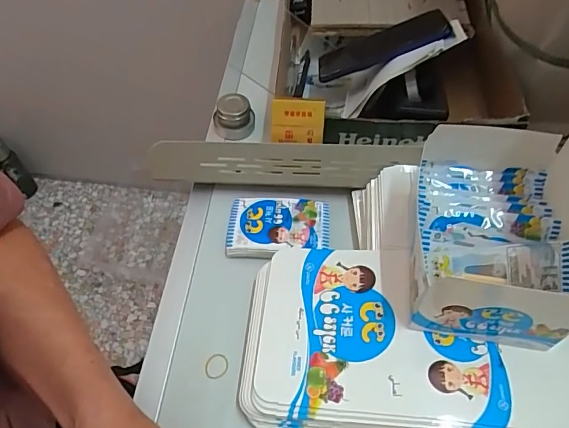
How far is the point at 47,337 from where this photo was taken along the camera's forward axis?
11.21 inches

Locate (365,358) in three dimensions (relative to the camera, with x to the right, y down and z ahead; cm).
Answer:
(6.2, 11.2, 34.5)

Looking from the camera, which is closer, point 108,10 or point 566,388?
point 566,388

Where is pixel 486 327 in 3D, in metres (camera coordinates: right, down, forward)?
(0.145, 0.082, 0.325)

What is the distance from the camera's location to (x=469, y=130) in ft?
1.195

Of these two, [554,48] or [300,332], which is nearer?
[300,332]

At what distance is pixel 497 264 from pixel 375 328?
0.337 ft

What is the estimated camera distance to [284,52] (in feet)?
1.815

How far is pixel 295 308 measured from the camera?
37.9 cm

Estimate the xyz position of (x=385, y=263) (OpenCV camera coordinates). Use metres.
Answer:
(0.089, 0.043, 0.394)

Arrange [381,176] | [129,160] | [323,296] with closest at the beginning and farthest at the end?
[323,296] → [381,176] → [129,160]

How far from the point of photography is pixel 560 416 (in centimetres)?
31.3

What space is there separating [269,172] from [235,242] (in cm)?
8.4

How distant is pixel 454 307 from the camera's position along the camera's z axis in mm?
311

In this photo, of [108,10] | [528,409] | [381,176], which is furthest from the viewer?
[108,10]

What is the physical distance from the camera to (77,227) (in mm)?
1254

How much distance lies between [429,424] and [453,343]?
6.2 cm

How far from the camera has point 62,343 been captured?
28.3 centimetres

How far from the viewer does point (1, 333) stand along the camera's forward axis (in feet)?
0.923

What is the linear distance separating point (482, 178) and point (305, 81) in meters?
0.294

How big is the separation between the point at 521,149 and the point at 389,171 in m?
0.122

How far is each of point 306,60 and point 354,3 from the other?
20.2 centimetres

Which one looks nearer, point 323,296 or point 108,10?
point 323,296
